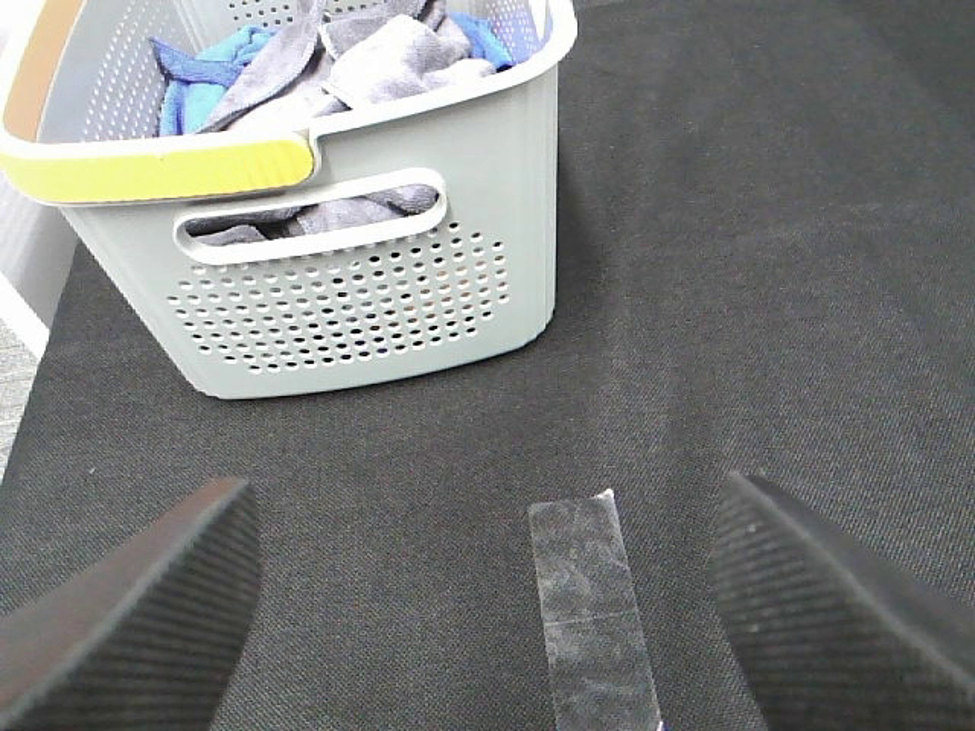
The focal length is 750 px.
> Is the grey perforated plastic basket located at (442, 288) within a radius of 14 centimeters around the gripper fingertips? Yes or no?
no
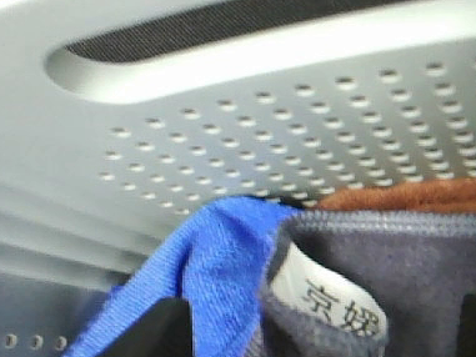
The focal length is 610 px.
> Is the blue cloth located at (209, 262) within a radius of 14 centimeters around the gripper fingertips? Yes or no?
yes
